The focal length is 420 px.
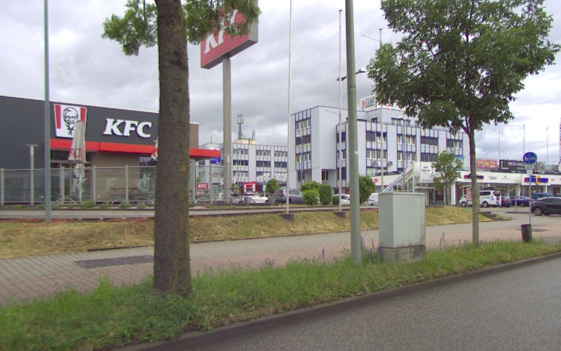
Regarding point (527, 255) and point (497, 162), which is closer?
point (527, 255)

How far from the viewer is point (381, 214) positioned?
26.8 ft

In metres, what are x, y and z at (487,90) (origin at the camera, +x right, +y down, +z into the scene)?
(4.54, -1.79, 9.74)

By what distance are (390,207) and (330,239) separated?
206 inches

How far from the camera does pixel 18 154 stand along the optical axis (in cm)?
2205

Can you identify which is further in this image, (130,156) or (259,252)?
(130,156)

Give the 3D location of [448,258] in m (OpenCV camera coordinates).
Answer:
(3.27, 1.56, 8.44)

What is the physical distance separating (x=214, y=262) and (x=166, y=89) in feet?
15.1

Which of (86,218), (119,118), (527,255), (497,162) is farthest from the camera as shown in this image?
(497,162)

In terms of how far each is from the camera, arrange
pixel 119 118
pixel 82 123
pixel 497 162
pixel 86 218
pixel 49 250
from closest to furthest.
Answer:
pixel 49 250 → pixel 86 218 → pixel 82 123 → pixel 119 118 → pixel 497 162

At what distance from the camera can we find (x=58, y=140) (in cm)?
2240

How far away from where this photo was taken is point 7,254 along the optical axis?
29.2 ft

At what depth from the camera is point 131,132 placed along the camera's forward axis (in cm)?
2576

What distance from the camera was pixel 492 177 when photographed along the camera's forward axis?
60741 millimetres

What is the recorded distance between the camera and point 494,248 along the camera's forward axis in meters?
9.98

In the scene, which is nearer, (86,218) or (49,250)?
(49,250)

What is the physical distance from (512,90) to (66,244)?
10905mm

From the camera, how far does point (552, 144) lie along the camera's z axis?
70.1 meters

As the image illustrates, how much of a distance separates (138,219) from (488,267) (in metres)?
8.98

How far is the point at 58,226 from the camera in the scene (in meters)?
11.0

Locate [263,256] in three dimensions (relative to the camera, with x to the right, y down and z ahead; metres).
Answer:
(-0.40, 1.78, 9.68)

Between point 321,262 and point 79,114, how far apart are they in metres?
20.3

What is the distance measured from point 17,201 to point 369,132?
205ft
